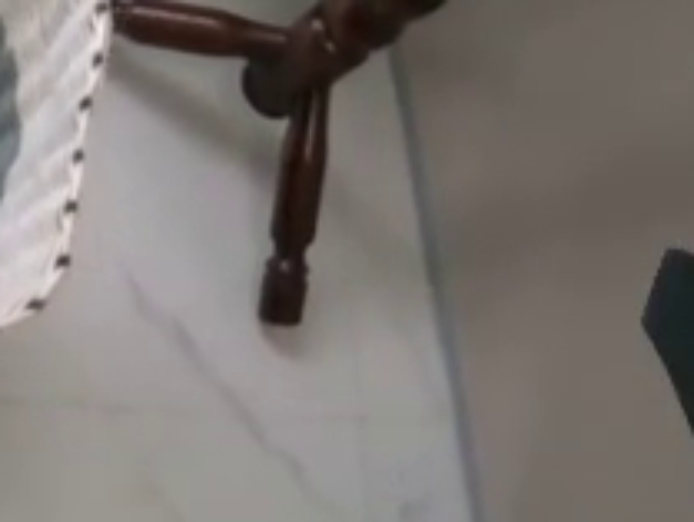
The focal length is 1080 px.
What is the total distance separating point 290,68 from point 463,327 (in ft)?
1.464

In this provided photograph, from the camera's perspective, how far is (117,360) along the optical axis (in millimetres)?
1125

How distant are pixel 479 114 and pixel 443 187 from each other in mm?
105

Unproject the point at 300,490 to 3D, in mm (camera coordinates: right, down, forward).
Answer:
(-55, 262, 1231)

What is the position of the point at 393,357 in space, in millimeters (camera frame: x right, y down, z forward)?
(53, 121, 1374)

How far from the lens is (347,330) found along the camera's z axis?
1337 millimetres

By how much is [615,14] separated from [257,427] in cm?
62.3

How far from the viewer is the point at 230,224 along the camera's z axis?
1.266m

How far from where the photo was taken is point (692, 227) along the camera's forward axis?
1229 millimetres

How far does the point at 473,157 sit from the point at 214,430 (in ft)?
1.669

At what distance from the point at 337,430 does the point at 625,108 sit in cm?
49.1

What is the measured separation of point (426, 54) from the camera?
1.501m

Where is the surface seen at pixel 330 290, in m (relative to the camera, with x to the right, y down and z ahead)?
(-0.025, 0.037, 1.340)

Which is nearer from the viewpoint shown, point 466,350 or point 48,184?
point 48,184

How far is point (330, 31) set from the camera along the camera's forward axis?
1.120 metres

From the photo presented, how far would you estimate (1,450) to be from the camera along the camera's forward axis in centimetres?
101.7

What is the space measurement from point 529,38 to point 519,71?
0.134 ft

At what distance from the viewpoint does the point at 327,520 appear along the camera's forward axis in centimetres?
124.4

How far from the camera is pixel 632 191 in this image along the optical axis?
1281 millimetres
